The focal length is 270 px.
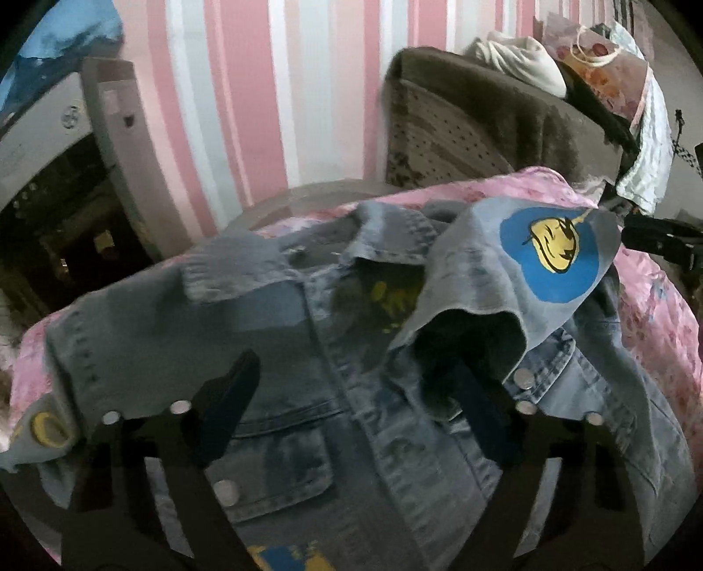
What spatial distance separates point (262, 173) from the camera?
0.666 meters

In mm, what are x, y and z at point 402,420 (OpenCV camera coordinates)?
(28, 75, 131)

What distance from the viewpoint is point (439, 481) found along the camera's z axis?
0.108 meters

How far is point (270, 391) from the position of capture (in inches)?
6.02

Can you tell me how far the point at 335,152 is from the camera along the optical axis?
714 mm

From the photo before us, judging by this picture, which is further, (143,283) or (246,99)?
(246,99)

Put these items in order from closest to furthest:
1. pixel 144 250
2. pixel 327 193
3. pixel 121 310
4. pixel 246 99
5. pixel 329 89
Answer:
pixel 121 310, pixel 144 250, pixel 246 99, pixel 329 89, pixel 327 193

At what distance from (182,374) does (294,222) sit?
0.614 feet

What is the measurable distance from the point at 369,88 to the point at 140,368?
77.1 centimetres

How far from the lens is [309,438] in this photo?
132mm

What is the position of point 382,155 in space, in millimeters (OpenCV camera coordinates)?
(95, -394, 783)

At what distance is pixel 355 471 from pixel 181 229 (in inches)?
30.15

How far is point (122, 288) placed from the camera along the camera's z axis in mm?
130

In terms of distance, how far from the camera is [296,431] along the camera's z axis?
0.136 m

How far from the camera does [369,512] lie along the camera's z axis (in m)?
0.100

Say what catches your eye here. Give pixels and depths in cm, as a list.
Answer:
- denim jacket (246,334): 16.4 cm
- striped pink wall (229,110): 50.3 cm

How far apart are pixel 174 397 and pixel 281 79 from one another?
0.669 m

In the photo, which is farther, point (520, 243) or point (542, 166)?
point (542, 166)
